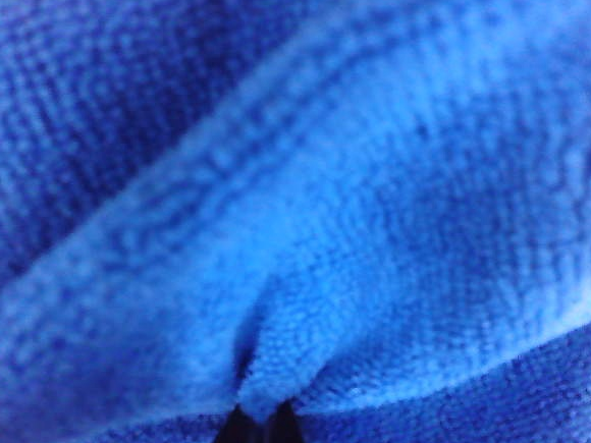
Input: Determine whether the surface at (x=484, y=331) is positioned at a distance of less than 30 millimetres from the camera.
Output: no
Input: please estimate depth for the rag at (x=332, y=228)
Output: 79 millimetres
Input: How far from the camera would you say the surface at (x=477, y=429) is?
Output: 89 millimetres
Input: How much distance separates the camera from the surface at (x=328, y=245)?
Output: 80 millimetres
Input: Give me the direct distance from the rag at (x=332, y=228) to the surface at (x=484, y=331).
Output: 34 millimetres
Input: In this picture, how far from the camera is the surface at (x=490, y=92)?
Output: 71 millimetres
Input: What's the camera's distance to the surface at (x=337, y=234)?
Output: 79 millimetres
